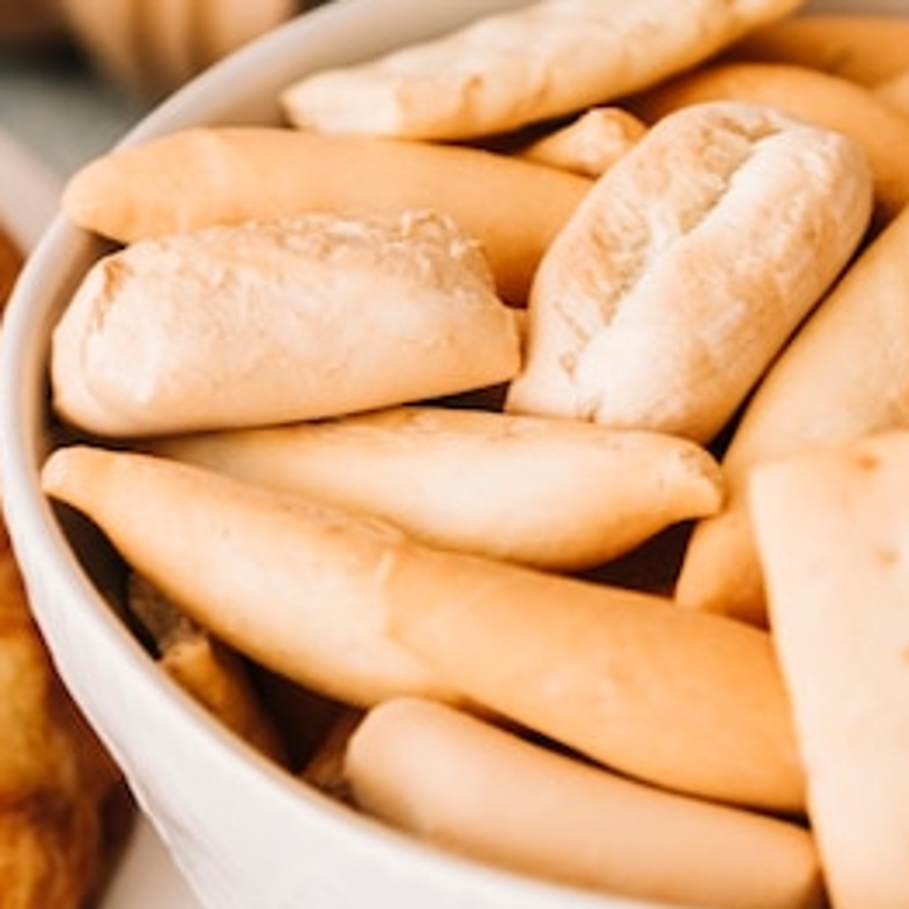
<question>What's the range from the camera to the golden baked cracker at <560, 50> in m?</question>
<answer>Approximately 0.382 m</answer>
<question>Depth reading at the baked dough stick at <449, 626> in m?</question>
<answer>Approximately 0.334 m</answer>
<question>For this image, determine the depth of point <712, 490>. Measure in m.</question>
<answer>Approximately 0.338 m</answer>
<question>How long would a straight line from the golden baked cracker at <560, 50> to the baked dough stick at <449, 626> be in m?</question>
<answer>Approximately 0.070 m</answer>
<question>How much distance separates the camera from point <227, 220> in m?</question>
<answer>Approximately 0.369 m</answer>
<question>Compute the depth of point <660, 553> in camera coordinates. Measure in m.</question>
<answer>Approximately 0.351 m</answer>
